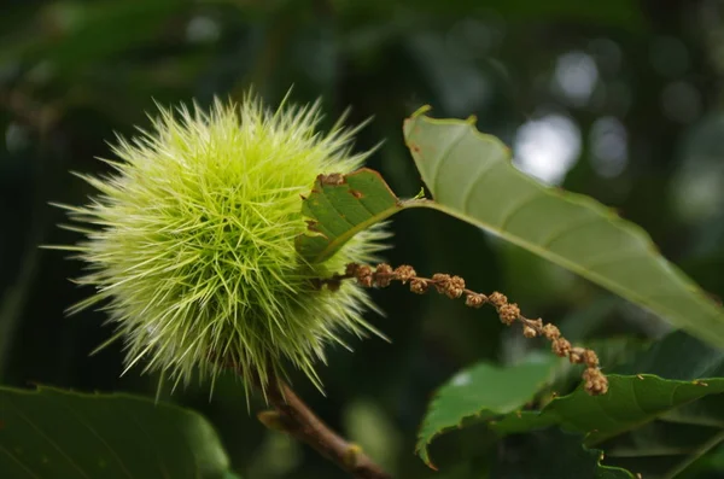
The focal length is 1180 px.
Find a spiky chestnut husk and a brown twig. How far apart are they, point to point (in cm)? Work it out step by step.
Spiky chestnut husk: at (221, 241), depth ≈ 24.4 cm
Brown twig: at (477, 302), depth ≈ 22.5 cm
Difference across the image ≈ 5.2 cm
Depth difference = 24.4 − 22.5 = 1.9 cm
Distance = √(difference across the image² + depth difference²) = √(5.2² + 1.9²) = 5.5 cm
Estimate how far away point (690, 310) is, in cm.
19.8
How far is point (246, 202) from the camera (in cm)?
24.3
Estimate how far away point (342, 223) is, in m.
0.230
